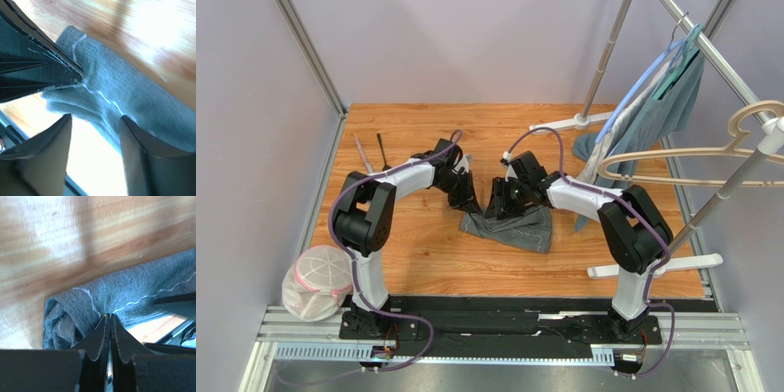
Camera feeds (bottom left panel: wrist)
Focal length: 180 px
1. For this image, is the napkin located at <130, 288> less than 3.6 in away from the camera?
No
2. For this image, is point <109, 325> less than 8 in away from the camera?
Yes
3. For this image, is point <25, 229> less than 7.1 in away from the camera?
Yes
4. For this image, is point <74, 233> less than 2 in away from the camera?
No
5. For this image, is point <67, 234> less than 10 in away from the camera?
Yes
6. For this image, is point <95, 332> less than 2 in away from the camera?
No
